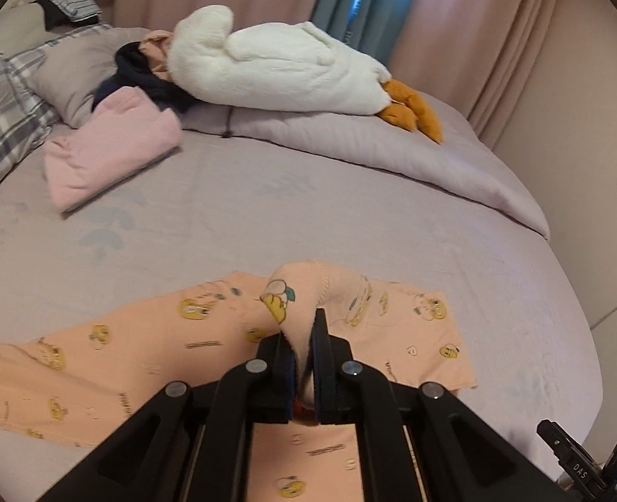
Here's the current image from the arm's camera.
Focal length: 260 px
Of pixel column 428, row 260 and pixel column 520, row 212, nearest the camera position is pixel column 428, row 260.
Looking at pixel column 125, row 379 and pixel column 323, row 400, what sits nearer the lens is pixel column 323, row 400.
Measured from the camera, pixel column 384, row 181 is 50.7 cm away.
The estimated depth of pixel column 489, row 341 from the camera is 30.1 cm.
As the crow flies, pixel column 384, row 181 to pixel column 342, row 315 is 41.2 cm.
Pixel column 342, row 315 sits 16.4 cm from the camera.
